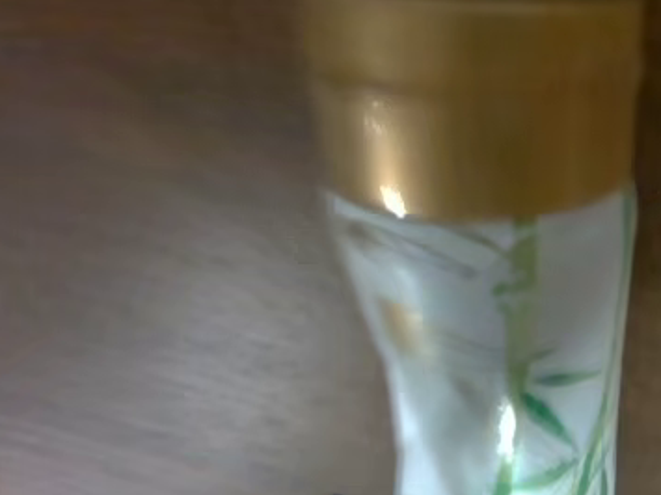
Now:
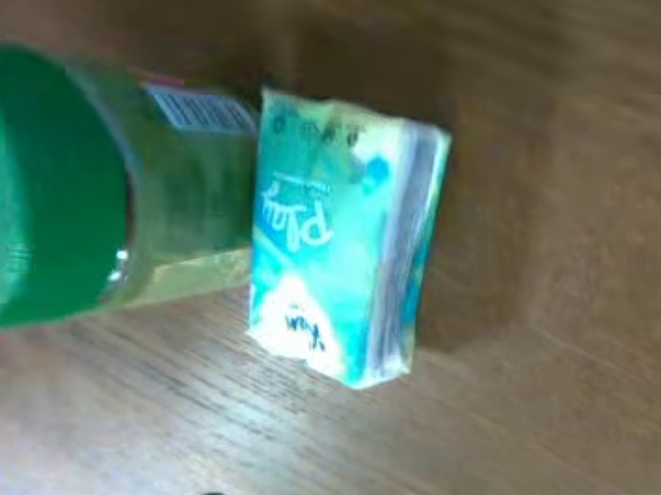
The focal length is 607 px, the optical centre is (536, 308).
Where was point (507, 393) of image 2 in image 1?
[15, 314]
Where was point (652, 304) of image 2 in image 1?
[40, 185]
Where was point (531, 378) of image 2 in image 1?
[19, 293]
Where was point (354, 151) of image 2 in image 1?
out of view
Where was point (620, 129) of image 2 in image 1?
out of view
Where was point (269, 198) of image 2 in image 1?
out of view
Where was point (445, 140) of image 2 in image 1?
out of view
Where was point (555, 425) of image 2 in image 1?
[59, 328]
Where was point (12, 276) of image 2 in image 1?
out of view
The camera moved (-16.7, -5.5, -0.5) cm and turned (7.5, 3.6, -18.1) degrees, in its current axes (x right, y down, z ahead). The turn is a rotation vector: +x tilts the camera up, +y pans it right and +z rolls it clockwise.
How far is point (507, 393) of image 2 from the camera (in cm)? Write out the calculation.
Same point in image 1: (15, 314)
Lens distortion: too large to triangulate
Estimated depth ≈ 18.9 cm
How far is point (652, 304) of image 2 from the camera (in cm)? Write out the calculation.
Same point in image 1: (40, 185)
Lens distortion: too large to triangulate
Estimated depth ≈ 17.0 cm
